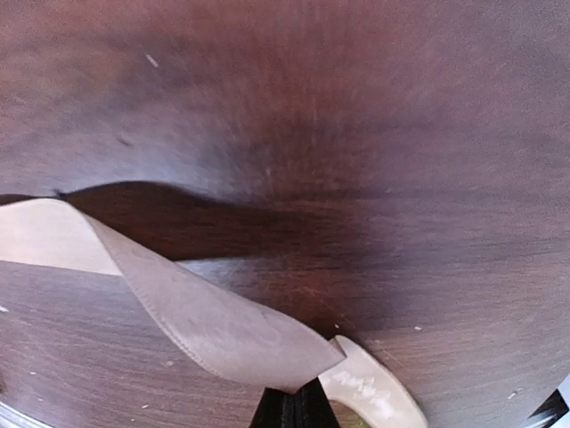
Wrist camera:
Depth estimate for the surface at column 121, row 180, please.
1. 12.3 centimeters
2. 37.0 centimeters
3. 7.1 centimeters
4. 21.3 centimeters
3
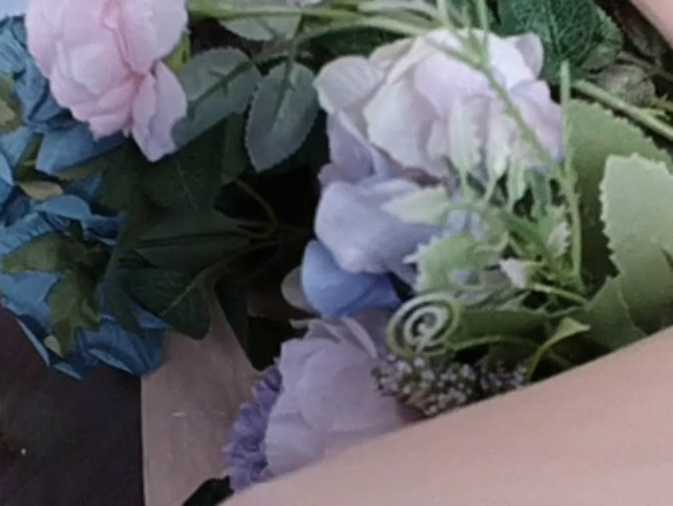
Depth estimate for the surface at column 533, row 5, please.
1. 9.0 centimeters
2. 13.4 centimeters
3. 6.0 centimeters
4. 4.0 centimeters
2
